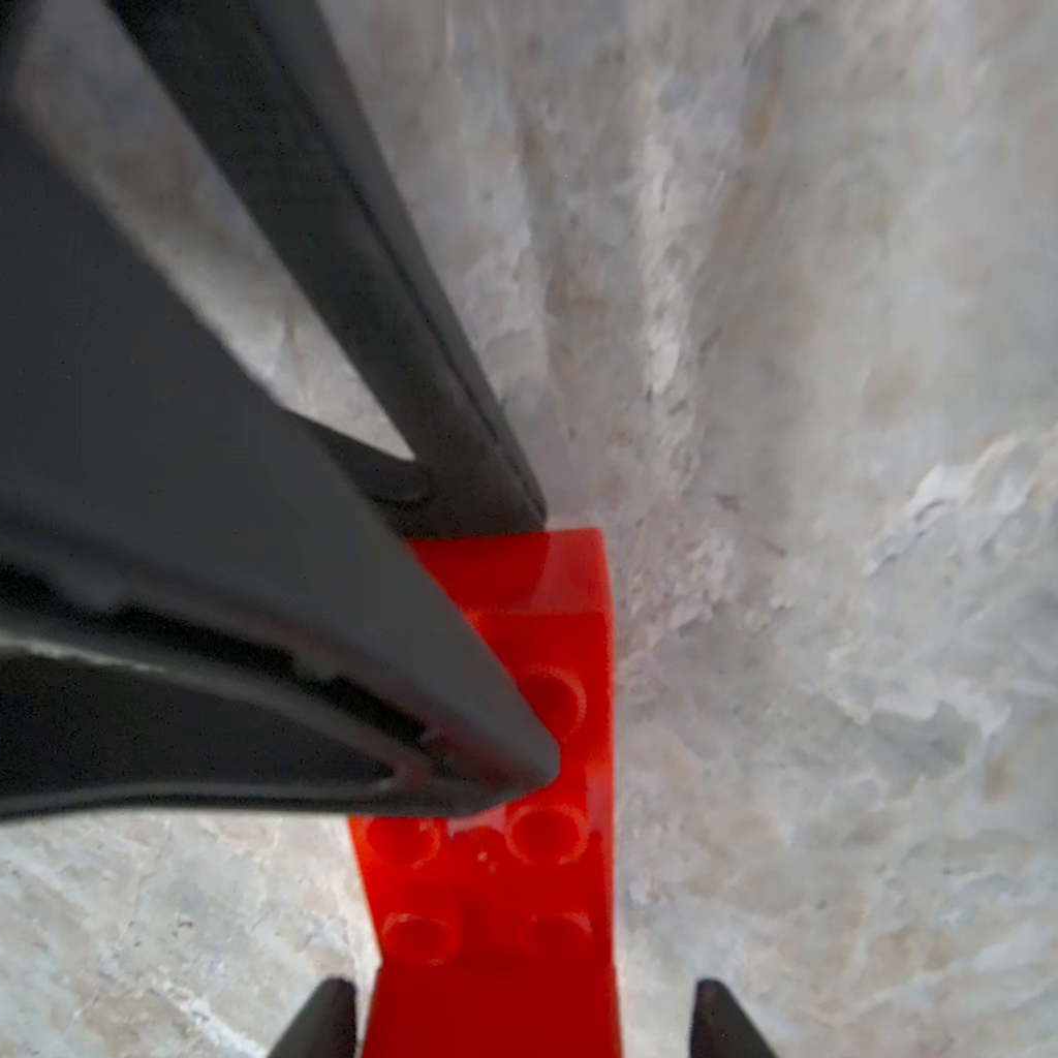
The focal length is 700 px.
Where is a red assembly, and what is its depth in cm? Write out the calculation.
Location: (499, 859)
Opposite edges: (364, 889), (613, 884)
Size in the image = √((613 − 364)² + (889 − 884)²) = 249 px
Real size ≈ 2.9 cm
Depth = focal length × real size / size in the image = 700 × 2.9 / 249 = 8.2 cm
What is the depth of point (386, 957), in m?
0.09
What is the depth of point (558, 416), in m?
0.10
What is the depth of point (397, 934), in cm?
8.3
